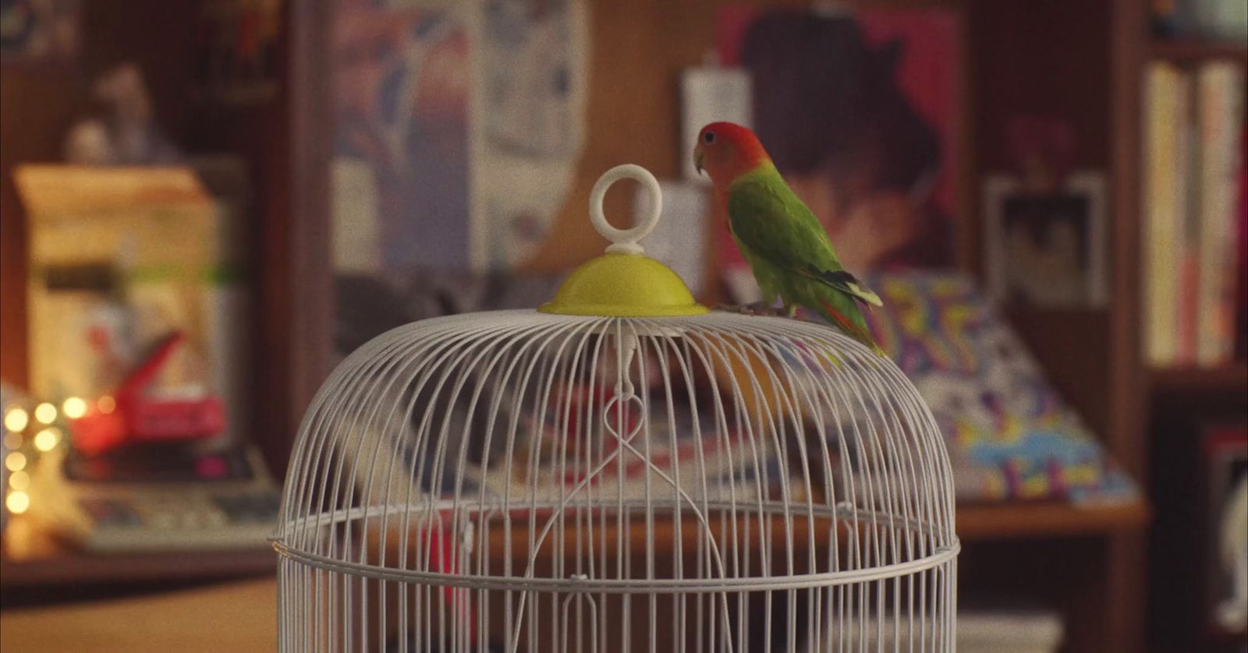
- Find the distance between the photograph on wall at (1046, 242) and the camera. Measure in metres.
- I'd say 1.96 m.
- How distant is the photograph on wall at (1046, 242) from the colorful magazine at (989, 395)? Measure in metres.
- 0.16 m
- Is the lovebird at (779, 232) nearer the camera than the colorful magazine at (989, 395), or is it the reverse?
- The lovebird sits closer.
